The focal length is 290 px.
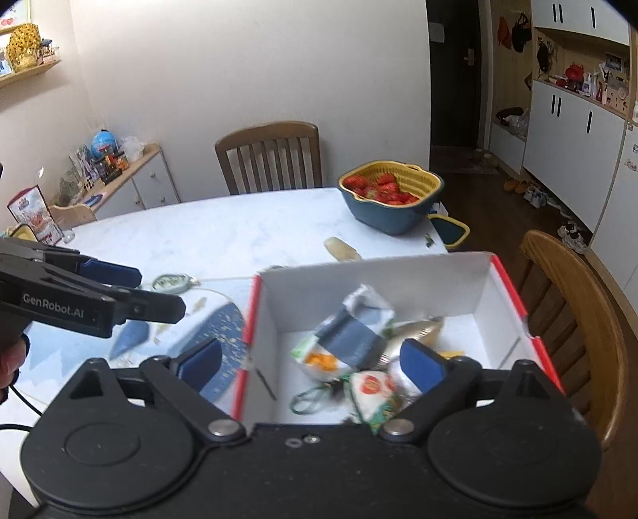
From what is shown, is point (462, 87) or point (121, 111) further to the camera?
point (462, 87)

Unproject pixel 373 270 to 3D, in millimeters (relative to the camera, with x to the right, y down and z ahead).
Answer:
(68, -2, 327)

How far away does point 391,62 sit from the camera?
99.5cm

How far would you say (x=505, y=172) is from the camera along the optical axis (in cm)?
227.3

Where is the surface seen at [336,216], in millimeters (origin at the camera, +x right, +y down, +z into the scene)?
(49, -111, 595)

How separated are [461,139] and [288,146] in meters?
2.326

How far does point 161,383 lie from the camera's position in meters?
0.070

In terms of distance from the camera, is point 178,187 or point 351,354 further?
point 178,187

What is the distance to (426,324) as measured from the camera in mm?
303

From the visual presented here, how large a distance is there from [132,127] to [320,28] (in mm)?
999

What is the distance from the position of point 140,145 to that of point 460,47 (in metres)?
2.839

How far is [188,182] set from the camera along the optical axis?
138.6cm

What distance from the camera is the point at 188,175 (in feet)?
4.470

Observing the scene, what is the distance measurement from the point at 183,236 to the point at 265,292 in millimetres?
383

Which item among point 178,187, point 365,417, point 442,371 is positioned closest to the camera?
point 442,371

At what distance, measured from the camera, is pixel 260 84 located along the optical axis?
1.077m

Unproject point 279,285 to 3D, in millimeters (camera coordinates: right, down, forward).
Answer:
(-37, 15, 339)

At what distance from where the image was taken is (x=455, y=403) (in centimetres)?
6.7

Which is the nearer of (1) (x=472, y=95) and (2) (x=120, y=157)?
(2) (x=120, y=157)

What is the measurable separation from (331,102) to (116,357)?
3.984ft

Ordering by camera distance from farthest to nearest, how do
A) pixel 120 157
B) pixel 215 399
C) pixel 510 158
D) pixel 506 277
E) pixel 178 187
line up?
pixel 510 158, pixel 178 187, pixel 120 157, pixel 215 399, pixel 506 277

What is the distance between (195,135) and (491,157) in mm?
2605

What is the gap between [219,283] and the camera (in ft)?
1.609
